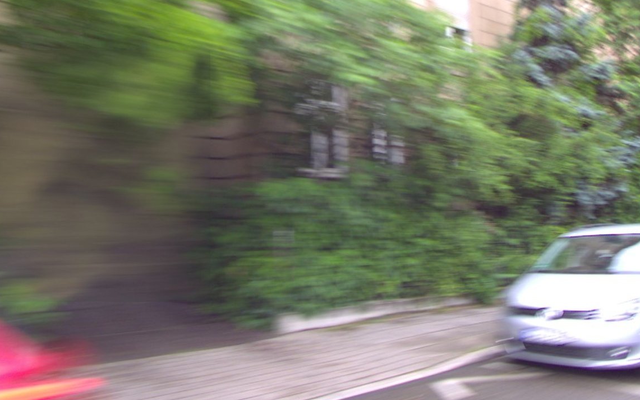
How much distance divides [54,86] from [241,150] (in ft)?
13.8

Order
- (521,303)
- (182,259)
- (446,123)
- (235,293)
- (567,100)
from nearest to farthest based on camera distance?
(521,303) → (446,123) → (235,293) → (182,259) → (567,100)

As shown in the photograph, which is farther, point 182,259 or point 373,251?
point 182,259

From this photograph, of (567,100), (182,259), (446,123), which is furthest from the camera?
(567,100)

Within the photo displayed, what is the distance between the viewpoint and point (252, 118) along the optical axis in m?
9.56

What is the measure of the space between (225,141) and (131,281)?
3772 mm

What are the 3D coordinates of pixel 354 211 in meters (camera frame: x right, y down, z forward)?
(0.50, 0.16, 8.22)

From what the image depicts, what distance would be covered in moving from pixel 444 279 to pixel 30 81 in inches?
283

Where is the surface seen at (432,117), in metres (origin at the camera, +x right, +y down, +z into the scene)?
(1.62, -1.14, 8.05)

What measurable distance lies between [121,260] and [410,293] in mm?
8522

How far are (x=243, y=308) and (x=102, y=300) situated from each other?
10.4ft

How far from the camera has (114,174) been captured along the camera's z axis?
50.0 feet

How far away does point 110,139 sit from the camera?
1541 centimetres

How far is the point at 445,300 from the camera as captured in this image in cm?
1002

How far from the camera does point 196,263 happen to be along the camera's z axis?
9.87m

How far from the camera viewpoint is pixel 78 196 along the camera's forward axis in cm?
1817

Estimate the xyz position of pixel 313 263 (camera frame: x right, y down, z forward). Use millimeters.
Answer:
(-90, 884, 8016)

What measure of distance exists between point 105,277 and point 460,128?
9.07 m

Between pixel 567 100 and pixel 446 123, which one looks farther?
pixel 567 100

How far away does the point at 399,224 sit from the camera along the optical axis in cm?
956

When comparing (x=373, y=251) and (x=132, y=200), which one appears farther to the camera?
(x=132, y=200)

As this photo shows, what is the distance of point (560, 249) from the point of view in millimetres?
7457

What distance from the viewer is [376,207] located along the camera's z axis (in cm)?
877
